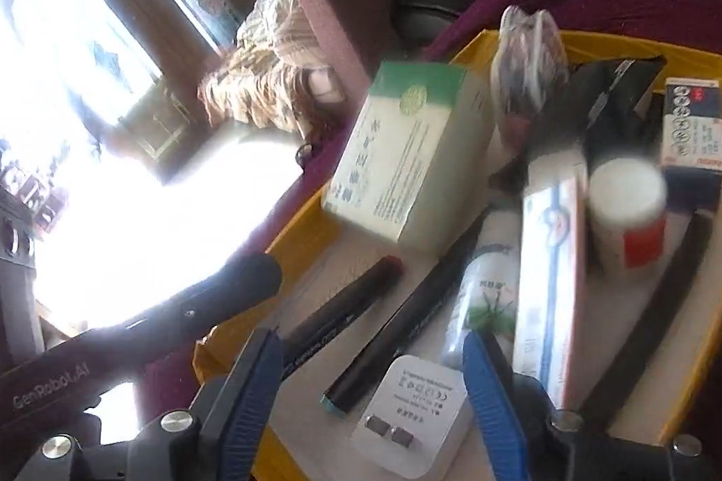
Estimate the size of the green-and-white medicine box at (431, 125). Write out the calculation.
Physical size ≈ 9.9 cm
Opposite edges: (382, 238), (458, 65)
Apparent size = sqrt((458 - 382)^2 + (238 - 65)^2) = 189 px
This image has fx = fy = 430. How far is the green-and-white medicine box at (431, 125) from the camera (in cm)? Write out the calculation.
Depth = focal length * physical size / apparent size = 430 * 9.9 / 189 = 22.5 cm
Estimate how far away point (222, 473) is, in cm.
6.7
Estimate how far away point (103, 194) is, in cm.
304.6
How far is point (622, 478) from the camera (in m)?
0.061
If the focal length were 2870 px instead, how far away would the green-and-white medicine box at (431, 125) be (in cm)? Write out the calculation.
Depth = focal length * physical size / apparent size = 2870 * 9.9 / 189 = 150.3 cm
